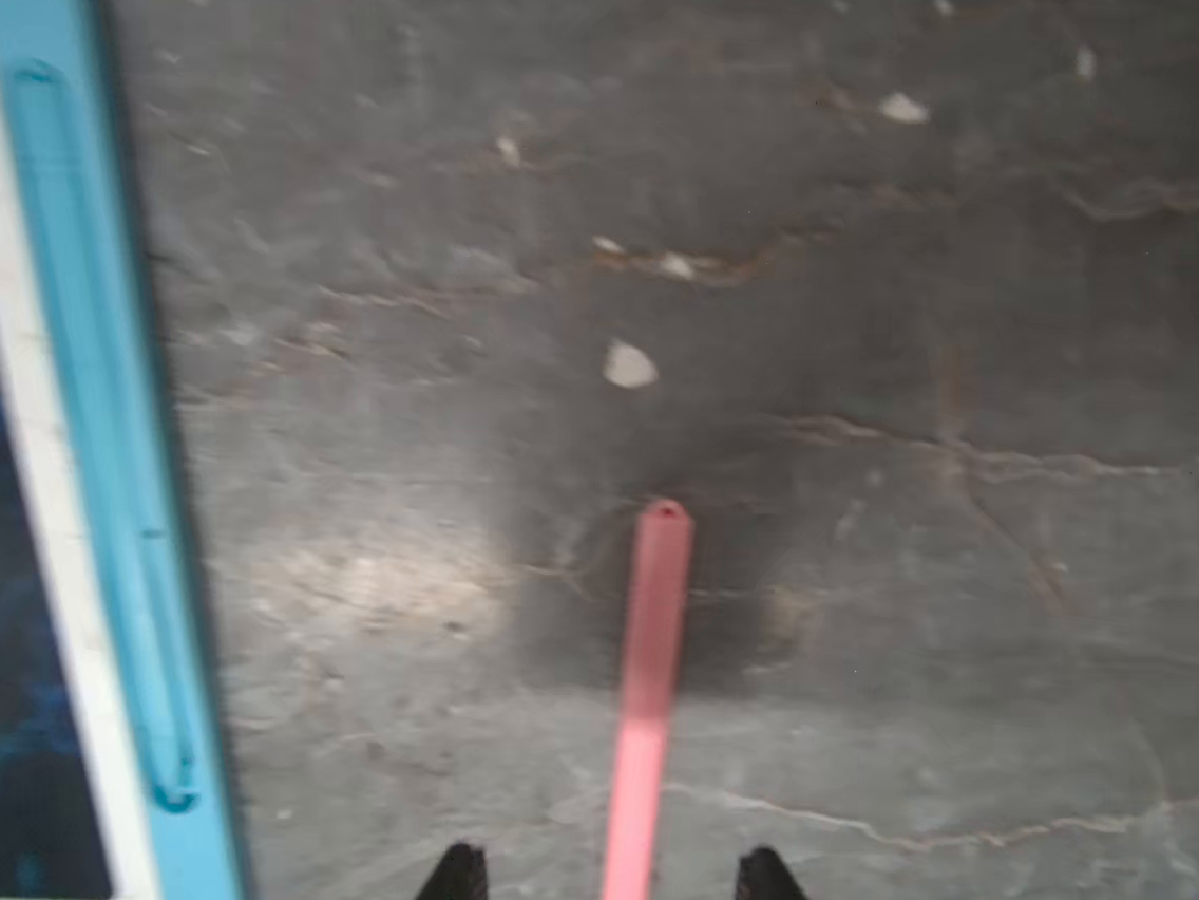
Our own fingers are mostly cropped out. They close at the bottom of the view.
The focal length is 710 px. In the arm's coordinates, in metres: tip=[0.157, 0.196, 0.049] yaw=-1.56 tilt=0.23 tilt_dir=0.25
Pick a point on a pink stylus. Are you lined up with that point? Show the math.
Pink stylus: at (652, 640)
Going straight down, the gripper lands at: (644, 705)
Error right in the image: about 0.001 m
Error up in the image: about 0.012 m
Image right, in the arm's axes = (cos(yaw), sin(yaw)) = (cos(-1.56), sin(-1.56)) = (0.011, -1.000)
Image up, in the arm's axes = (-sin(yaw), cos(yaw)) = (1.000, 0.011)
Move = error right * image right + error up * image up = 0.001 * (0.011, -1.000) + 0.012 * (1.000, 0.011) = (0.012, -0.001) m
Target = tip + move = (0.157, 0.196) + (0.012, -0.001) = (0.169, 0.195) m
Distance to move = sqrt(0.012^2 + (-0.001)^2) = 0.012 m
Lined up (within 0.02 m)? 0.012 < 0.02, so yes
